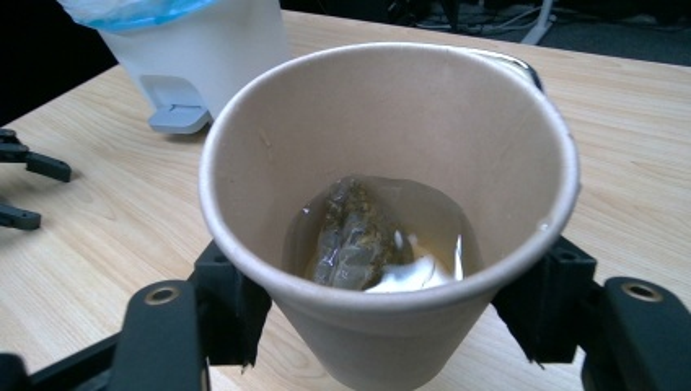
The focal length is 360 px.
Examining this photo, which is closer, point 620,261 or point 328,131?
point 328,131

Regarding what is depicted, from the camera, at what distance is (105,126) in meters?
0.468

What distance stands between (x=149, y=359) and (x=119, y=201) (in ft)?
1.233

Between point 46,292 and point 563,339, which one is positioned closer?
point 563,339

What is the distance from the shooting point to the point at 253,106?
8.4cm

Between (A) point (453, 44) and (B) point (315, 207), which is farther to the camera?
(A) point (453, 44)

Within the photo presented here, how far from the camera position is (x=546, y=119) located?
71mm

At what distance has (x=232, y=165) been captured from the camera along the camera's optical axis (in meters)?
0.079

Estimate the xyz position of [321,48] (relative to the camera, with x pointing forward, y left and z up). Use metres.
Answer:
(0.540, 0.035, 0.225)

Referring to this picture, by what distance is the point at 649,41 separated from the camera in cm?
162.8

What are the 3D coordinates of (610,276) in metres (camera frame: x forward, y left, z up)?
(0.251, -0.190, -0.058)

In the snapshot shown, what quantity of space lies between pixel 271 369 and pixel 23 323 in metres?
0.213

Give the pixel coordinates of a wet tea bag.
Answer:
(351, 237)

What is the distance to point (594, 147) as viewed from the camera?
1.102 feet

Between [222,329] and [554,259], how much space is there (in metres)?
0.069

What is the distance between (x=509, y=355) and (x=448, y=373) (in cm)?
4.1

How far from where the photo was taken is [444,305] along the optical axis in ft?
0.166

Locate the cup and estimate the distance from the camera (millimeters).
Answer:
(388,202), 132 millimeters

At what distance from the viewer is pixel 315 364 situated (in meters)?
0.235
